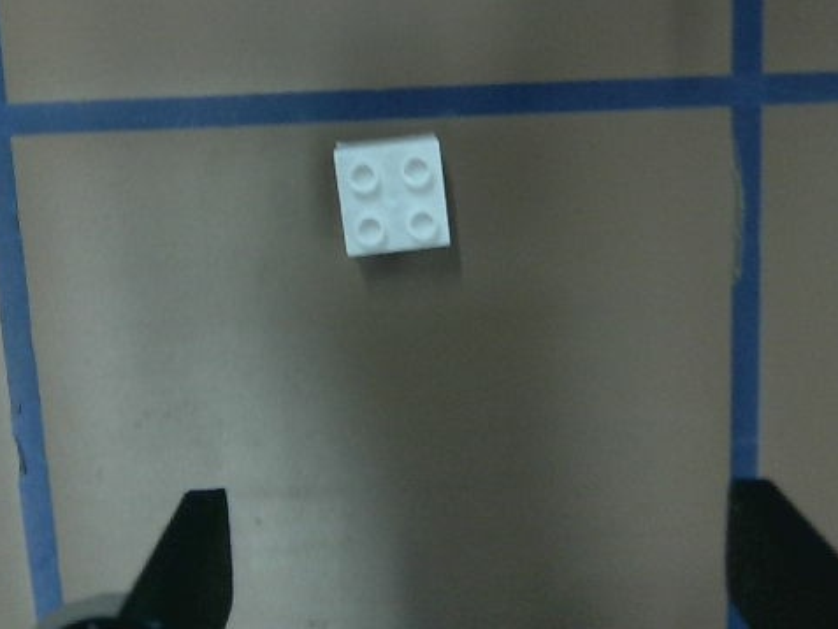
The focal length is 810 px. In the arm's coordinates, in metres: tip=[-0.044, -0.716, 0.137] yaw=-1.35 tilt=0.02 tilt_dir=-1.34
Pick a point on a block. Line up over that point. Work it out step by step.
Block: pixel (396, 201)
Where the gripper would land: (440, 345)
Gap right in the picture ≈ -0.014 m
Gap up in the picture ≈ 0.050 m
Picture right, in the arm's axes = (cos(yaw), sin(yaw)) = (cos(-1.35), sin(-1.35)) = (0.219, -0.976)
Picture up, in the arm's axes = (-sin(yaw), cos(yaw)) = (0.976, 0.219)
Move = gap right × picture right + gap up × picture up = -0.014 × (0.219, -0.976) + 0.050 × (0.976, 0.219) = (0.046, 0.025) m
Goal = tip + move = (-0.044, -0.716) + (0.046, 0.025) = (0.002, -0.691) m
Distance to move = √(0.046² + 0.025²) = 0.052 m
Lined up before the move (within 0.02 m)? 0.052 ≥ 0.02, so no
